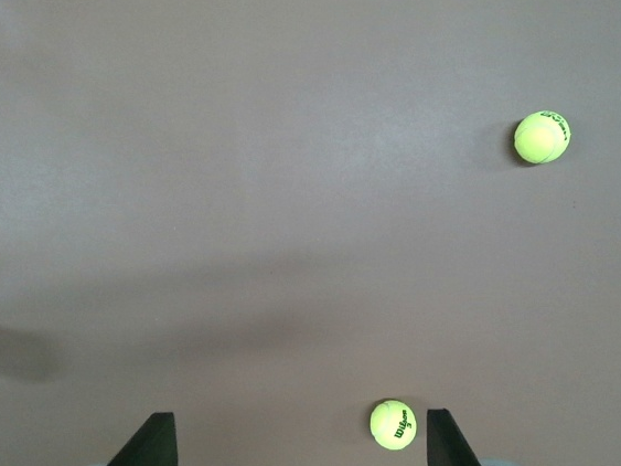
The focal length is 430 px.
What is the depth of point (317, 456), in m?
0.682
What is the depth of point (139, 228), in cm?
62.0
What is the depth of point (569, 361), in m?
0.650
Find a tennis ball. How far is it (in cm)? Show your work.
Location: (542, 137)
Edges: (542, 110), (542, 162)
Size in the image = 162 - 110 = 52 px
Real size ~ 6.5 cm
Distance = focal length * real size / size in the image = 430 * 6.5 / 52 = 53.8 cm
